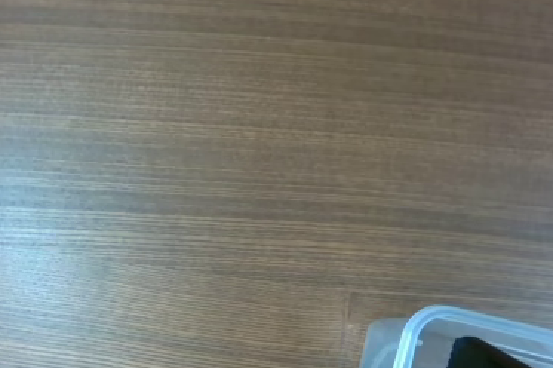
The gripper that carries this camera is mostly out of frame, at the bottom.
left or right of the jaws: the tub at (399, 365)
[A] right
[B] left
A
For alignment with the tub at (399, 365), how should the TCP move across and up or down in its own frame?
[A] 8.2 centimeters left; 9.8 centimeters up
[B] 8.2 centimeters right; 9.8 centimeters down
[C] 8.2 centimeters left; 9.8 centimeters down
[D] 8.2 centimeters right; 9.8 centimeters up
B
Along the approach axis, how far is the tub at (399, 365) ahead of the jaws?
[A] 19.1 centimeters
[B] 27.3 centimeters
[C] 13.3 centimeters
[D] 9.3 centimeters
D
